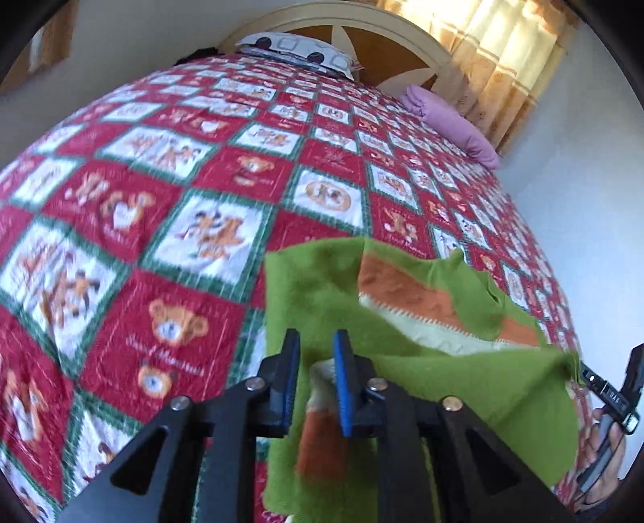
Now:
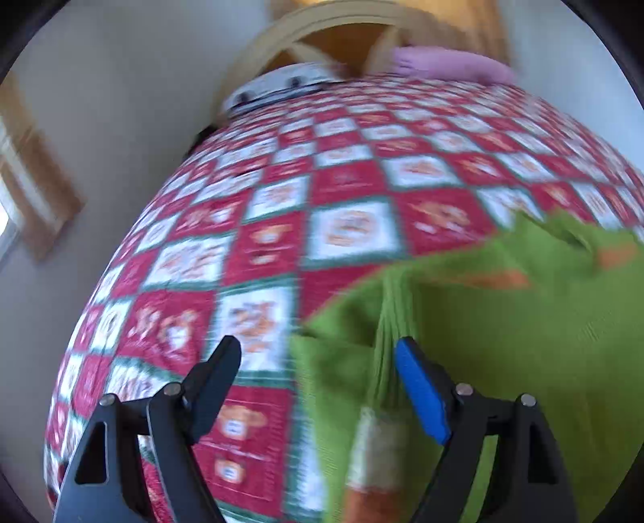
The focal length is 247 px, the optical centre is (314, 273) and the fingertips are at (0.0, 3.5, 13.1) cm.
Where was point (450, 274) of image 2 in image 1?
[400, 266]
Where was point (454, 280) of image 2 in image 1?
[402, 272]
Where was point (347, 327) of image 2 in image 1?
[322, 266]
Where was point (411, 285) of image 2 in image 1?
[375, 256]
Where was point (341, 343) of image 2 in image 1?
[315, 276]
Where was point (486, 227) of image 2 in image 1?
[429, 251]
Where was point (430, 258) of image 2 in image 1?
[387, 246]
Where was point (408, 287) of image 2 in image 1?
[374, 256]
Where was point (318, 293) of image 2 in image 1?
[290, 231]
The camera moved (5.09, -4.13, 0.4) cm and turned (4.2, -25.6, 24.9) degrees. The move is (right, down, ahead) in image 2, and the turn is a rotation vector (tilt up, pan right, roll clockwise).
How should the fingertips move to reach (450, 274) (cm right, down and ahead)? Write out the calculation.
Match in image 1: (400, 266)
Lens distortion: too large to triangulate
Depth ≈ 14.4 cm
Right of the camera ≈ 8.9 cm
Down from the camera ≈ 0.0 cm
Offset = (right, down, depth) − fingertips = (8.9, 0.0, 14.4) − (0.0, 3.5, 13.1) = (8.9, -3.5, 1.3) cm
Between the fingers? no
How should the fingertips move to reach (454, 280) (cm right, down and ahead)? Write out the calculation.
Match in image 1: (402, 272)
Lens distortion: too large to triangulate
Depth ≈ 14.2 cm
Right of the camera ≈ 9.1 cm
Down from the camera ≈ 0.4 cm
Offset = (right, down, depth) − fingertips = (9.1, 0.4, 14.2) − (0.0, 3.5, 13.1) = (9.1, -3.1, 1.1) cm
Between the fingers? no
